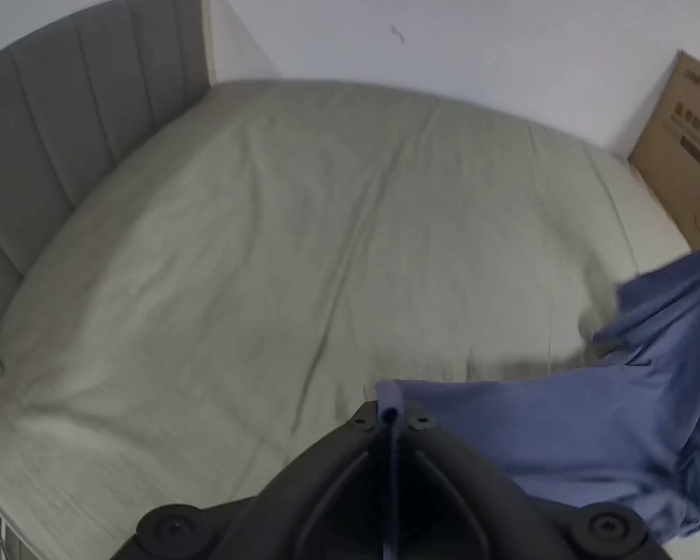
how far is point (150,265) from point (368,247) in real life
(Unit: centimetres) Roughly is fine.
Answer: The distance is about 30 centimetres.
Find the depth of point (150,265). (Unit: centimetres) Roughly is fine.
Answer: About 37 centimetres from the camera.
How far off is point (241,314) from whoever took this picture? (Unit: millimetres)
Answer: About 330 millimetres from the camera.
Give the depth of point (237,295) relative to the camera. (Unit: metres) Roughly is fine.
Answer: It's 0.34 metres away.
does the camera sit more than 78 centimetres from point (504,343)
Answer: Nope
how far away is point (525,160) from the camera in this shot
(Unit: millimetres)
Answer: About 592 millimetres from the camera.
